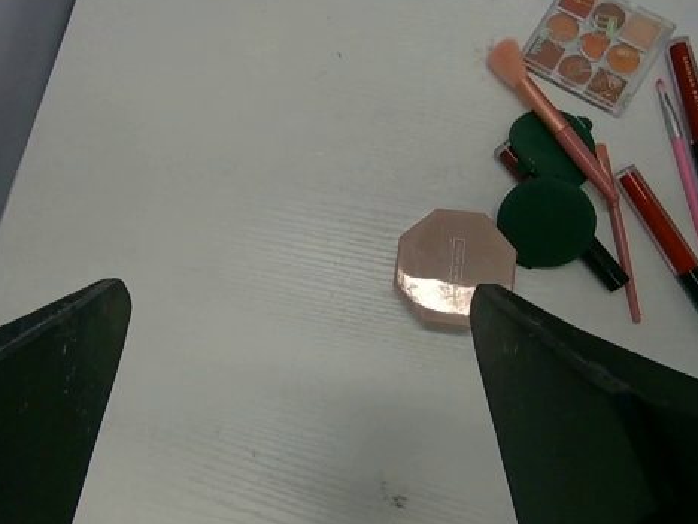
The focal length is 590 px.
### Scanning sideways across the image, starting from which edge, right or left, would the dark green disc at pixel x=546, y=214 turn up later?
left

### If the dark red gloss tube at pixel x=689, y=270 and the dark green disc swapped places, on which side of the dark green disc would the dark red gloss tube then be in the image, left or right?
left

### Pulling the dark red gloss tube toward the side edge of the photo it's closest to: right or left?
right

